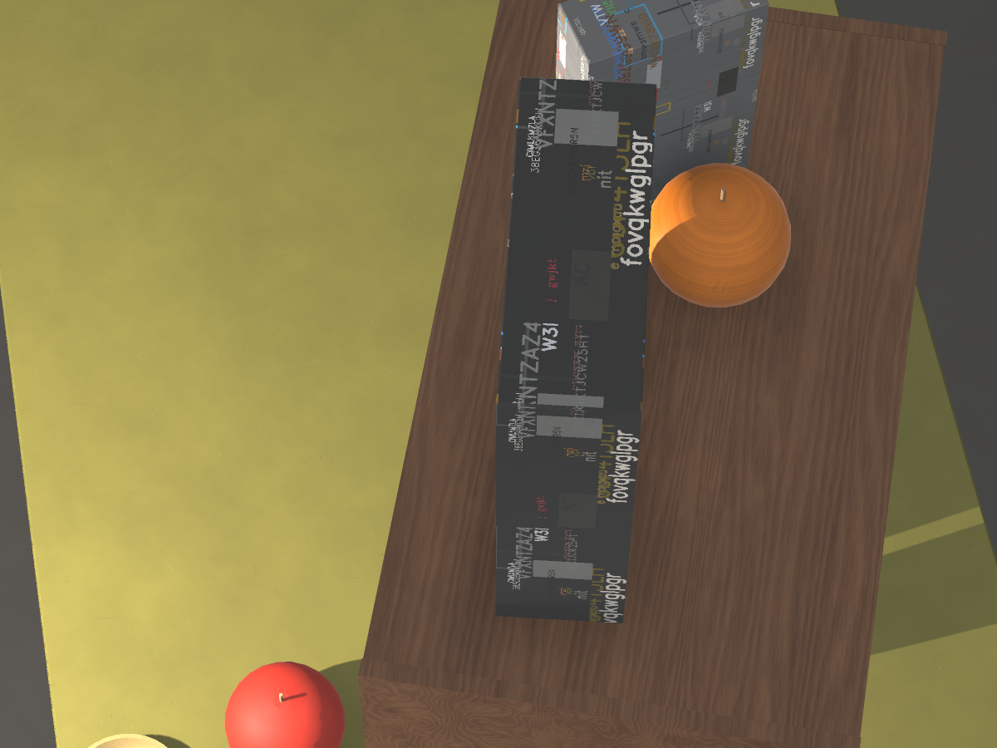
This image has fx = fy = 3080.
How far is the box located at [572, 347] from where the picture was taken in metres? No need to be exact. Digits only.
1.3
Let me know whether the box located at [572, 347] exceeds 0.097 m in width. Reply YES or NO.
NO
